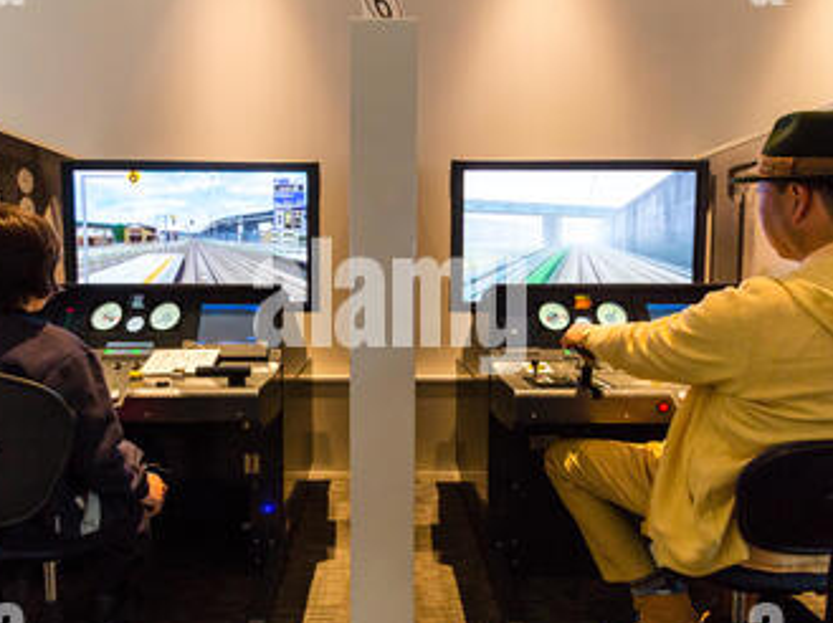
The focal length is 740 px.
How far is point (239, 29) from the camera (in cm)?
259.0
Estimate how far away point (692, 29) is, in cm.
258.5
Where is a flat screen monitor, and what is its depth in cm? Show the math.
Position in the image: (576, 224)
Endpoints: (451, 229), (705, 219)
Span in the image = sqrt((705 - 451)**2 + (229 - 219)**2) = 254 px
True span ~ 78.9 cm
Depth = focal length * true span / span in the image = 740 * 78.9 / 254 = 229.9 cm
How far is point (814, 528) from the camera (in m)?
1.256
